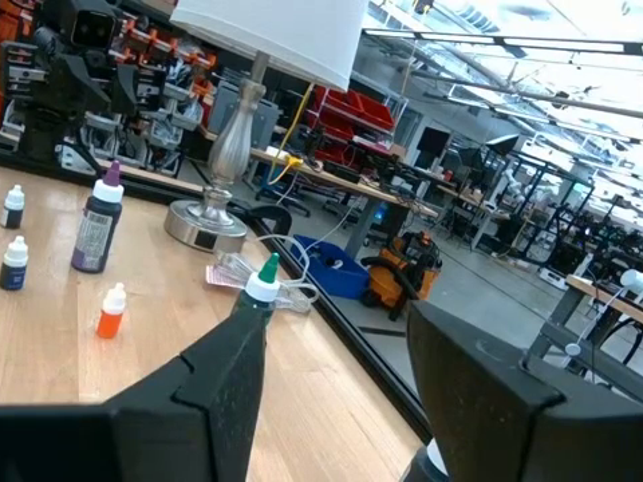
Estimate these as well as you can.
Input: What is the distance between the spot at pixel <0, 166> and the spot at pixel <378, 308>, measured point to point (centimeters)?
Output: 268.6 centimeters.
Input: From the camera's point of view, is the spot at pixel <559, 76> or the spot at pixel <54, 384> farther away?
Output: The spot at pixel <559, 76>.
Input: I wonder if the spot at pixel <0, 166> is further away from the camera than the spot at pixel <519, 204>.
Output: No.
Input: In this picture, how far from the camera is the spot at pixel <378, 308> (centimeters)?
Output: 306.6 centimeters.
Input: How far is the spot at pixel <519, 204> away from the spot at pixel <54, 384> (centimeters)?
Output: 503.5 centimeters.
